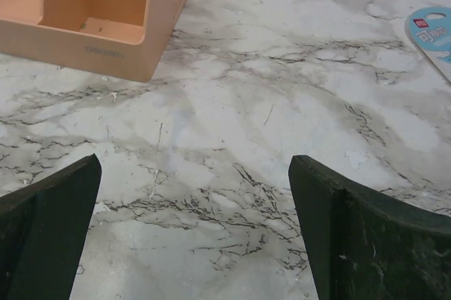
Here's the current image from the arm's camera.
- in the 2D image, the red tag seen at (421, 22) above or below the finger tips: above
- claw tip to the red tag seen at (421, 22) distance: 283 mm
